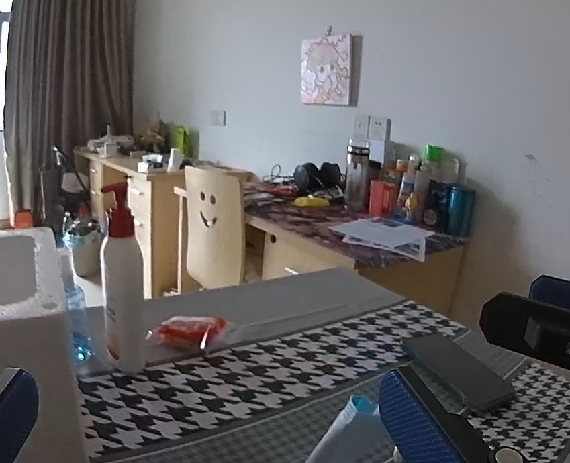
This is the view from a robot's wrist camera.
(1) Tell me the distance between the spot at pixel (388, 277) and the spot at pixel (399, 415). Give it in inches. Reply in plain English.
Solution: Straight-line distance, the spot at pixel (388, 277) to the spot at pixel (399, 415): 33.3 in.
(2) Tell me the distance between the spot at pixel (524, 420) and the spot at pixel (263, 173). Give it in inches. Reply in plain English.
Solution: Straight-line distance, the spot at pixel (524, 420) to the spot at pixel (263, 173): 71.3 in.
(3) Tell me the distance between the spot at pixel (517, 331) and the spot at pixel (66, 78). Give it in inches. Reply in plain English.
Solution: Straight-line distance, the spot at pixel (517, 331) to the spot at pixel (66, 78): 151.4 in.
(4) how far away is the spot at pixel (66, 78) from the camera in this shot
Give it in inches. Use a full sentence.
Solution: The depth at the spot at pixel (66, 78) is 122.6 in.
(5) Determine whether the spot at pixel (487, 409) is positioned at a distance of less than 8 in from the camera. (Y/N)
Solution: N
(6) How do the spot at pixel (517, 331) and the spot at pixel (263, 173) compare, which is closer to the camera? Use a full sentence.
Solution: For the spot at pixel (517, 331) versus the spot at pixel (263, 173), closer to the camera is the spot at pixel (517, 331).
(7) What's the range from the camera to the spot at pixel (399, 415) in inches? Use a full sentence.
Solution: The camera is separated from the spot at pixel (399, 415) by 4.0 in.
(8) What's the camera depth reading for the spot at pixel (524, 420) in inches? Use a full sentence.
Solution: The estimated depth of the spot at pixel (524, 420) from the camera is 14.6 in.
